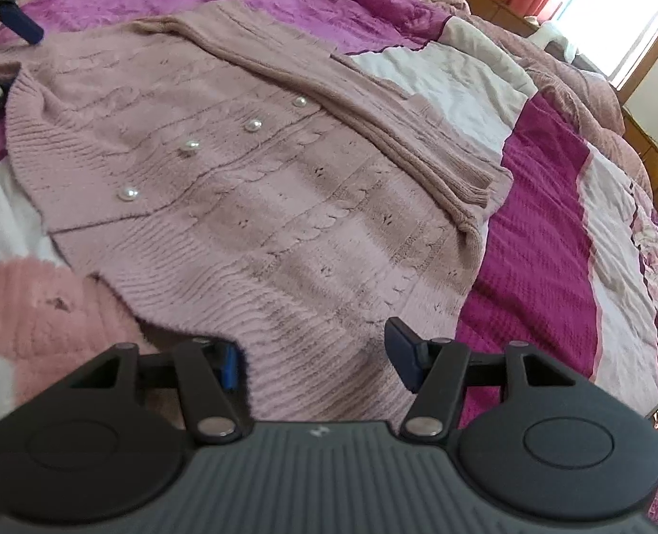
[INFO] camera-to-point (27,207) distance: 5.6 inches
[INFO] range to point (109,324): 4.9 inches
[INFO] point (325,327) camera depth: 6.2 inches
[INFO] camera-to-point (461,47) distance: 27.0 inches
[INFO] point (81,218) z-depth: 6.3 inches
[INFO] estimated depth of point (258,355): 5.2 inches
